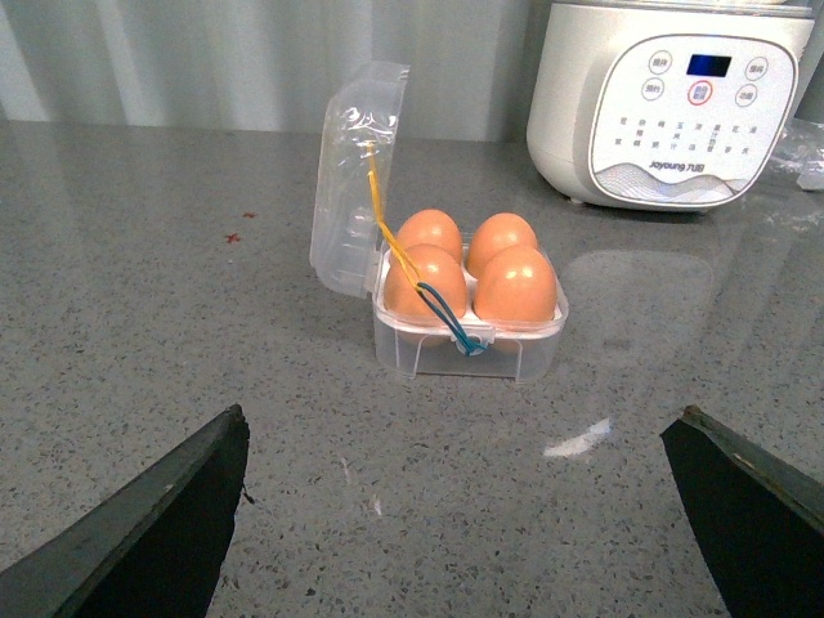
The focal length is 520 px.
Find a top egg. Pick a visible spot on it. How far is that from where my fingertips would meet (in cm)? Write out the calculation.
Where the fingertips would meet: pixel (456, 425), depth ≈ 10.2 cm
Top egg: pixel (505, 231), depth ≈ 28.9 cm
Ahead = object depth - fingertip depth = 28.9 - 10.2 = 18.7 cm
Right of the fingertips ≈ 4.4 cm
Down from the fingertips ≈ -7.0 cm
Distance = sqrt(ahead^2 + right^2 + down^2) = sqrt(18.7^2 + 4.4^2 + (-7.0)^2) = 20.4 cm
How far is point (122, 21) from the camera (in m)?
0.612
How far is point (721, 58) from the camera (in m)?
0.383
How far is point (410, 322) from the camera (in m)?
0.250
